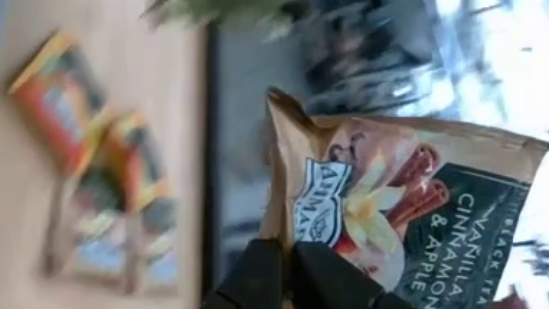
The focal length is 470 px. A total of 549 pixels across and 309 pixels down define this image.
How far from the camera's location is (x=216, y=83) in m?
0.509

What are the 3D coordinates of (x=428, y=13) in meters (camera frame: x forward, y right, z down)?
(4.703, 1.488, -1.363)

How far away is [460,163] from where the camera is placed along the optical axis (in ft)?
0.408

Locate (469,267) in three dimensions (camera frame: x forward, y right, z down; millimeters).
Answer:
(122, 50, 29)

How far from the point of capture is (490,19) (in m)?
4.381

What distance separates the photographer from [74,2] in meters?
0.296

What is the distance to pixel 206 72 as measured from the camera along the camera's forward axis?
1.698 ft

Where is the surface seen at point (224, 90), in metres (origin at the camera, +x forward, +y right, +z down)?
(0.514, -0.057, -0.070)

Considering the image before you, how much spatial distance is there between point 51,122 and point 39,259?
7.2 cm

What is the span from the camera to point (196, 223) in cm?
42.0

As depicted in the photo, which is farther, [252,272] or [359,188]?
[359,188]

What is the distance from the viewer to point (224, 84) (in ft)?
1.701

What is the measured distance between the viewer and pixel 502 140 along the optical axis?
5.00 inches

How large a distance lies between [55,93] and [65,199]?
6.0cm

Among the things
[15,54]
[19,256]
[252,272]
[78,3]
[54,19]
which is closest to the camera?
[252,272]

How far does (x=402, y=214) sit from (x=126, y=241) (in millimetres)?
215

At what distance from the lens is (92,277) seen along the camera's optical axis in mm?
255

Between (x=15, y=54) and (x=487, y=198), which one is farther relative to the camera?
(x=15, y=54)

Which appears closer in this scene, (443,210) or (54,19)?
(443,210)

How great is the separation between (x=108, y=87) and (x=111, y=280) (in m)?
0.132

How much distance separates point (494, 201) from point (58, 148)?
0.697 ft

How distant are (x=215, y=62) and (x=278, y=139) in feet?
1.394

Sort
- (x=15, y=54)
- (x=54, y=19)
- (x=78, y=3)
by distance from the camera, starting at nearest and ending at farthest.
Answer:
(x=15, y=54), (x=54, y=19), (x=78, y=3)
